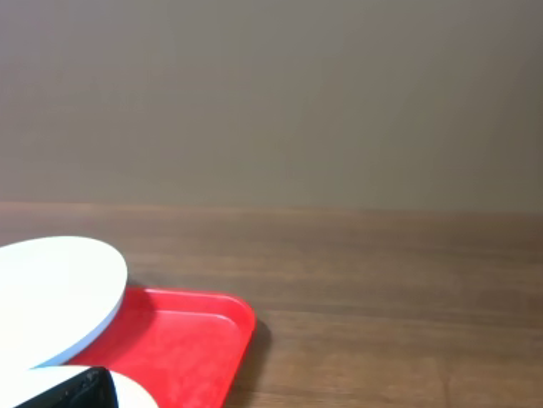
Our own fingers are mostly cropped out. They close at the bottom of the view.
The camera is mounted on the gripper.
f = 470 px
Which way to the tray located at (193, 344) from the tool tip, left or right? Tell me briefly.
Left.
How far away from the fingertips is the back plate located at (7, 308)? Round it. Tell me briefly.
I estimate 43 cm.
How far in front of the end effector tip, along its axis, is the tray located at (193, 344)? Round it. Tell me briefly.
23 cm forward.
